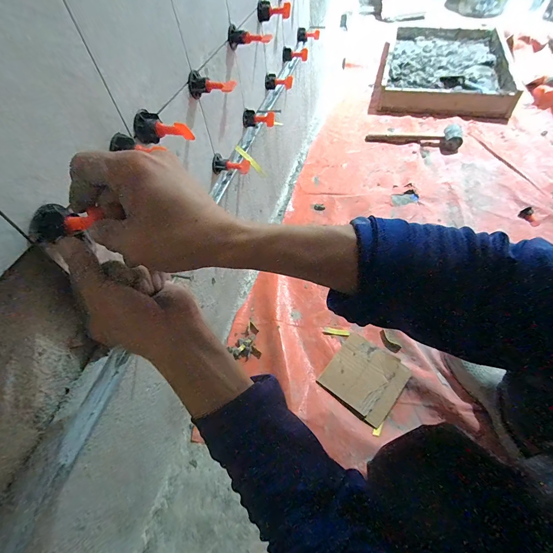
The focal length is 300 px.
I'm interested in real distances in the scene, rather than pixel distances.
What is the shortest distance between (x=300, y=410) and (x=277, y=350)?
14.6cm

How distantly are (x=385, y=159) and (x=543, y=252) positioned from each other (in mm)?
1026

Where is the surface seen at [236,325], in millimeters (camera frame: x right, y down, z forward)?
(-99, 123, 758)

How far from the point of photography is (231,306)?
29.41 inches

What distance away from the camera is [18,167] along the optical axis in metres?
0.218

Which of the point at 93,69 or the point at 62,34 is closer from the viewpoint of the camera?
the point at 62,34

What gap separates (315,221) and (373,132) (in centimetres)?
55.5

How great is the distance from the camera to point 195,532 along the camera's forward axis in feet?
1.763

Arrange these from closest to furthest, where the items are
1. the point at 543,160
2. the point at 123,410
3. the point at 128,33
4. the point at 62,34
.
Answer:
the point at 62,34 → the point at 128,33 → the point at 123,410 → the point at 543,160

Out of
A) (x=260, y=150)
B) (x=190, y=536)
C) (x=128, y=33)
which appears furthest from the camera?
(x=260, y=150)

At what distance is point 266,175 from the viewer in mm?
860

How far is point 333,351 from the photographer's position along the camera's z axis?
69.4 cm

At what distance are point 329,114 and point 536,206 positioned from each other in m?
0.882

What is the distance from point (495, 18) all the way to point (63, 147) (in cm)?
260.8

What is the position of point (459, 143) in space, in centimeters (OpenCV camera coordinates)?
(67.5, -49.0, 111.4)

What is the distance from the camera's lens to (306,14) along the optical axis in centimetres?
86.1

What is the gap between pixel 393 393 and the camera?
628 mm

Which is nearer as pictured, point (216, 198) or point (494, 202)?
point (216, 198)

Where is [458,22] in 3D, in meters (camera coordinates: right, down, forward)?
(1.169, -1.630, 1.942)

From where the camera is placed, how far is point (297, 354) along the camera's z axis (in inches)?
27.76

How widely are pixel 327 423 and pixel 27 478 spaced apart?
1.570 feet

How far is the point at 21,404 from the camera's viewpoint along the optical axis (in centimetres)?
27.8

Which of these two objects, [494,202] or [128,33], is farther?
[494,202]
